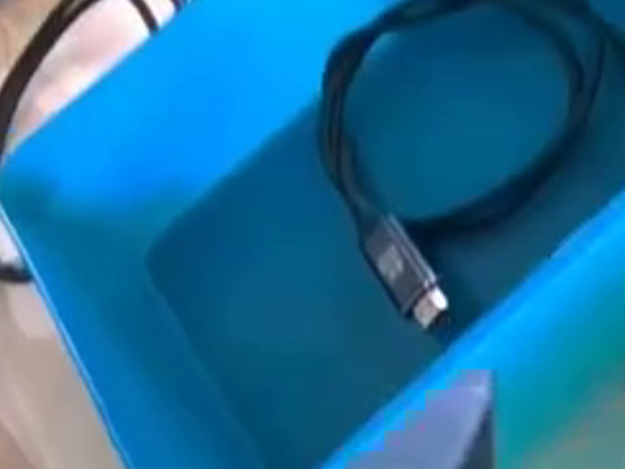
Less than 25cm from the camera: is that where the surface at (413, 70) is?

No.

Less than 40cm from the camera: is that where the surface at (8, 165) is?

Yes.

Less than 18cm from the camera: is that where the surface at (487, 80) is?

No.

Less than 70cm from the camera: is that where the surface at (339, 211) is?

Yes.

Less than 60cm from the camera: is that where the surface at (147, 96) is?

Yes.

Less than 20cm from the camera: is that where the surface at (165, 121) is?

No.

